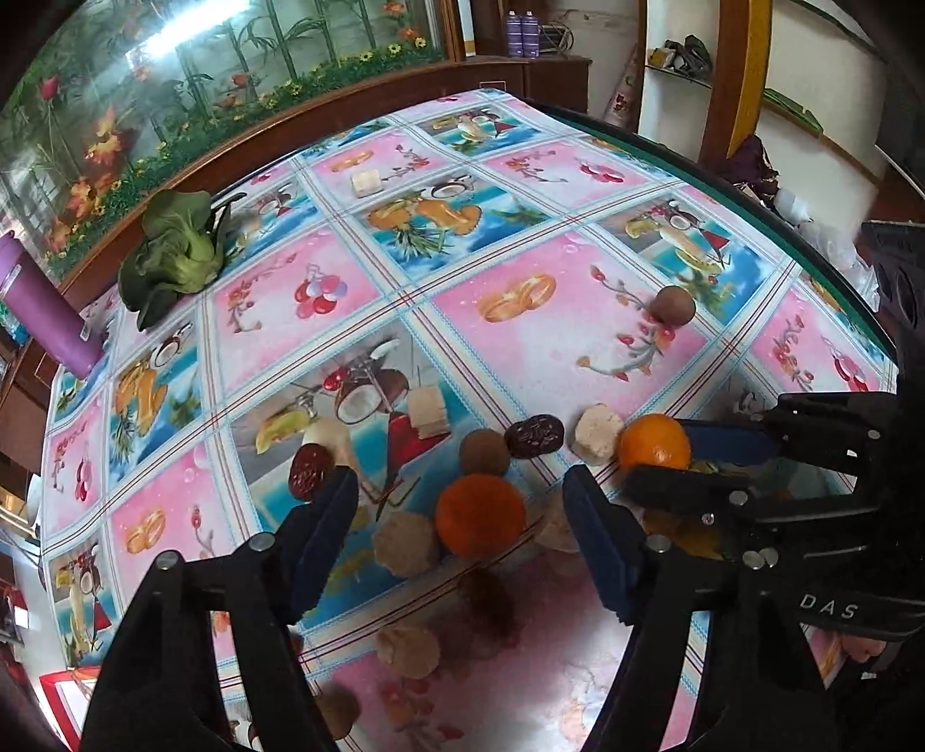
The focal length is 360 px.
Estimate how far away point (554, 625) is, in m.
0.117
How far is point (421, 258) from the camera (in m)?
0.239
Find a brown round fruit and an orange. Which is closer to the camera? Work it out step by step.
Brown round fruit: pixel (483, 450), depth: about 14.3 cm
Orange: pixel (480, 518), depth: about 11.9 cm
Depths: 11.9 < 14.3
Closer to the camera: orange
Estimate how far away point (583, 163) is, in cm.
30.7
